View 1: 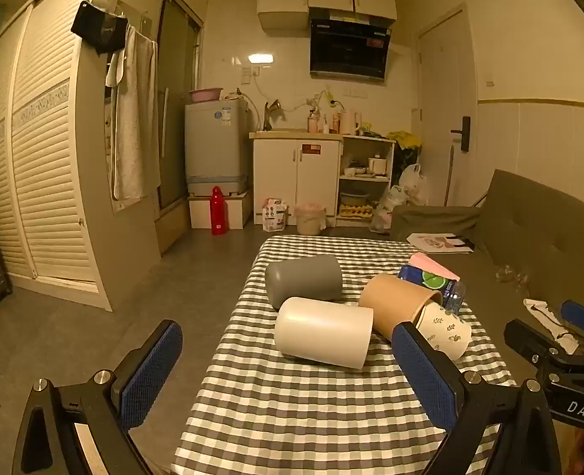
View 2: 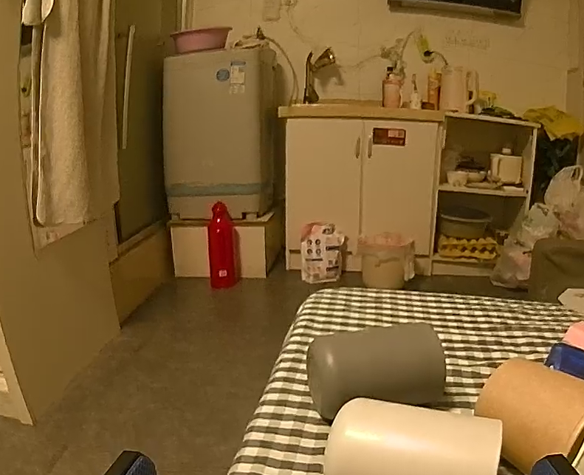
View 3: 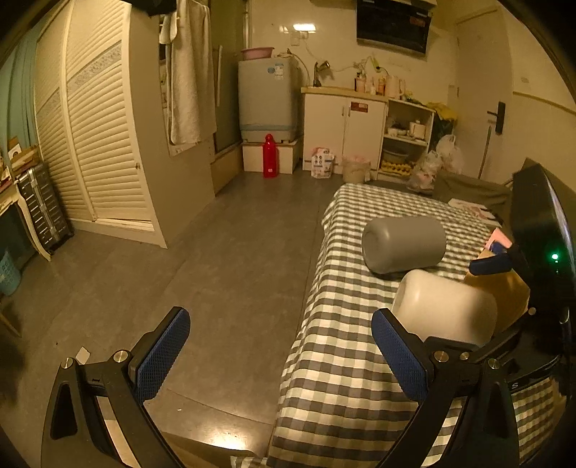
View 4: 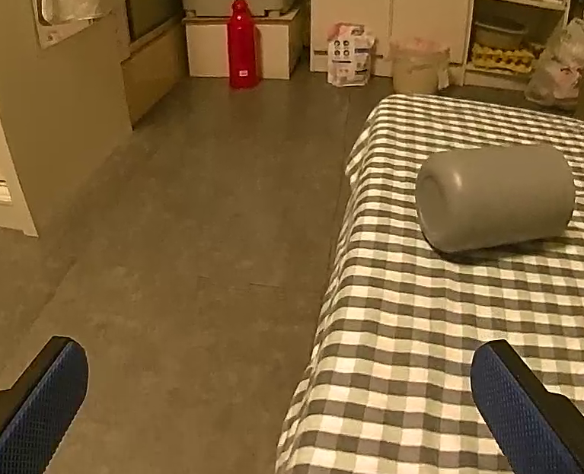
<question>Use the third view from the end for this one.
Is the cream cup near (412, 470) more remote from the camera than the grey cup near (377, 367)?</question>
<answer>no</answer>
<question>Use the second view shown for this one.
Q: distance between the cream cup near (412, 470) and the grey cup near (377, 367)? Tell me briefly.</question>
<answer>Roughly 0.11 meters.</answer>
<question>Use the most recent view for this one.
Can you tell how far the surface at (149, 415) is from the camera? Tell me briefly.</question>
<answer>0.76 meters, roughly.</answer>
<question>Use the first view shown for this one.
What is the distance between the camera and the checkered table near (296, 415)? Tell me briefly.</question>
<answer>I'd say 0.20 meters.</answer>
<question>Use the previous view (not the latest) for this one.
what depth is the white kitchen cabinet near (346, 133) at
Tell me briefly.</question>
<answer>1.71 meters or so.</answer>
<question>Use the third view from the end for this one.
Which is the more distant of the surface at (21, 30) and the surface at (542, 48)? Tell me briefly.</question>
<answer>The surface at (542, 48) lies farther out.</answer>
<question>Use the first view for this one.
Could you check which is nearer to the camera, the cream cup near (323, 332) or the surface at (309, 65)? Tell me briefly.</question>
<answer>The cream cup near (323, 332), it seems.</answer>
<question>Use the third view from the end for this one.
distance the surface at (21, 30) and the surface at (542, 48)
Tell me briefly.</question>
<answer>About 2.45 meters, straight-line.</answer>
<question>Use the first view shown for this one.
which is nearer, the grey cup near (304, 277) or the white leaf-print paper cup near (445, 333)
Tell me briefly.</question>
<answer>The white leaf-print paper cup is in front.</answer>
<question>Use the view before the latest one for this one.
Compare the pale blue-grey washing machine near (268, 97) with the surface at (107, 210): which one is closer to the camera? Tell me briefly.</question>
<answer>The surface at (107, 210).</answer>
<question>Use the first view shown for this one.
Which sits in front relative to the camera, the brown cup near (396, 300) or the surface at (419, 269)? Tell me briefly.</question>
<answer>The brown cup near (396, 300), I think.</answer>
